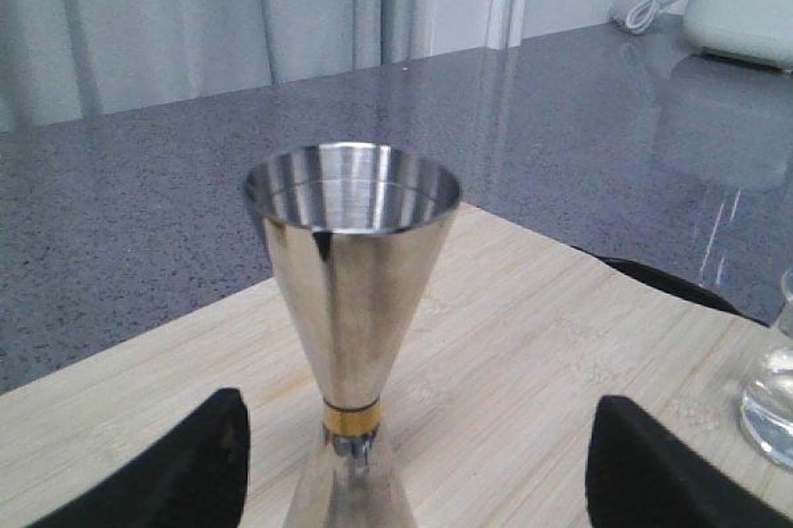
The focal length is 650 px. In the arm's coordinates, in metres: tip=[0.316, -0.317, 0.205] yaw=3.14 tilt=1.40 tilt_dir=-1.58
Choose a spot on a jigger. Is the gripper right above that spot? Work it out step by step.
Jigger: pixel (352, 357)
Where the gripper would land: below the picture
Error right in the picture ≈ -0.014 m
Error up in the picture ≈ 0.030 m
Picture right, in the arm's axes = (cos(yaw), sin(yaw)) = (cos(3.14), sin(3.14)) = (-1.000, 0.002)
Picture up, in the arm's axes = (-sin(yaw), cos(yaw)) = (-0.002, -1.000)
Move = error right * picture right + error up * picture up = -0.014 * (-1.000, 0.002) + 0.030 * (-0.002, -1.000) = (0.014, -0.030) m
Goal = tip + move = (0.316, -0.317) + (0.014, -0.030) = (0.330, -0.347) m
Length of the move = sqrt(0.014^2 + (-0.030)^2) = 0.033 m
Lined up (within 0.02 m)? 0.033 >= 0.02, so no
